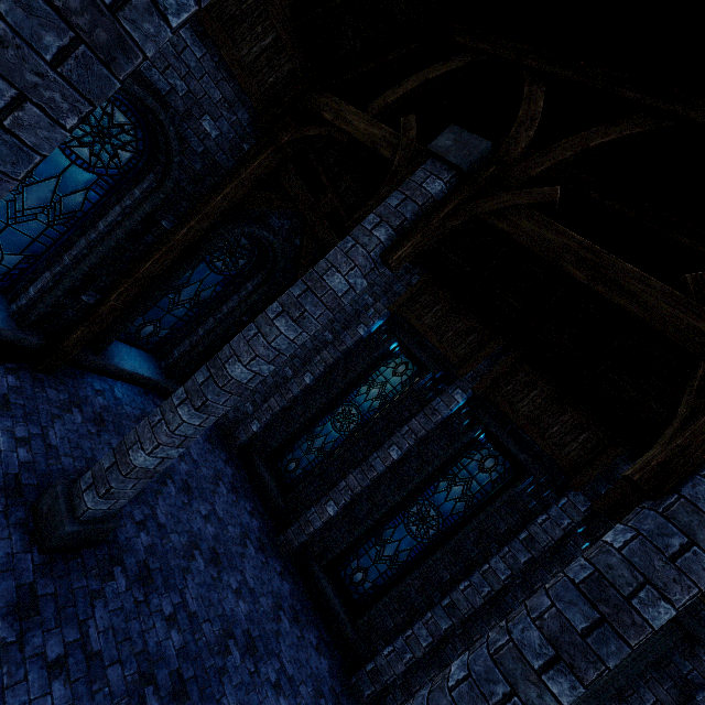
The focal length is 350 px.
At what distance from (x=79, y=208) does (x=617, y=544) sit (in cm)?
802

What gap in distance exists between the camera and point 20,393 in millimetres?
5680

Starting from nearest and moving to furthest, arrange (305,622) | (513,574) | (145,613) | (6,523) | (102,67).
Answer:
(102,67) → (6,523) → (145,613) → (513,574) → (305,622)

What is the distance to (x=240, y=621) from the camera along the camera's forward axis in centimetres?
591

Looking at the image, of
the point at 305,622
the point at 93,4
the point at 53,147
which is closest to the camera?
the point at 93,4

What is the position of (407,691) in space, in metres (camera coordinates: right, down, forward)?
(1.04, 6.43, 6.69)

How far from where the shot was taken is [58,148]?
5078 mm

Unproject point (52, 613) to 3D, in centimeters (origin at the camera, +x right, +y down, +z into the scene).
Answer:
(-339, 294, 398)

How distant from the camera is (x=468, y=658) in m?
2.80

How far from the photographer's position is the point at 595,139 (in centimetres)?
396

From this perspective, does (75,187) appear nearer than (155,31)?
No

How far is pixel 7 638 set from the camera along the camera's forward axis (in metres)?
3.54

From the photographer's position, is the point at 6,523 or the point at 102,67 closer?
the point at 102,67

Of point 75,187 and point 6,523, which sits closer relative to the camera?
point 6,523

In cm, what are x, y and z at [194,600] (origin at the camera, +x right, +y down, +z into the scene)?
(-247, 388, 550)

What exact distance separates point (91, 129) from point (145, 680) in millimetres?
7370

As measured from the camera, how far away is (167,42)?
4.71 metres

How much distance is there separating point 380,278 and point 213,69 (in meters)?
5.84

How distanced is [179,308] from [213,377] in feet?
14.8

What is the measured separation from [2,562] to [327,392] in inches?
256

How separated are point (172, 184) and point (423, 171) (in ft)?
13.1

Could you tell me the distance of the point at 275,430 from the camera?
9.59 meters

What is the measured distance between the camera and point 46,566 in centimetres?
425
